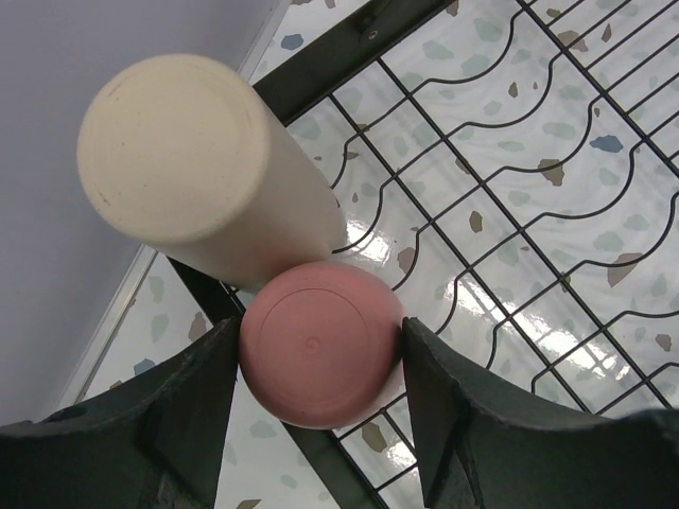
1. If a person looks straight into the lens, is the tan cup @ (189, 167) on their left side relative to the red-pink cup @ (321, 328)?
No
2. Seen from the camera, does reaching the tan cup @ (189, 167) from its right put the hand between the red-pink cup @ (321, 328) and the tan cup @ (189, 167)?
Yes
3. Suppose the dish rack @ (491, 140) and a cup placed at the exact middle of the image trade positions. Which way does the cup travel, left or right?
Right
